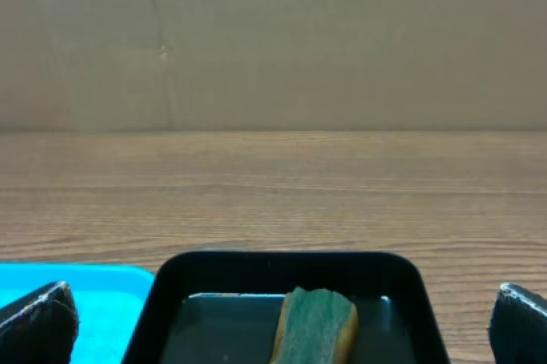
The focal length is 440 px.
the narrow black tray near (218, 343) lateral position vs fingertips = Left by 0.044m.
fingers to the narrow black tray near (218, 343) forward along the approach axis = 0.145m.
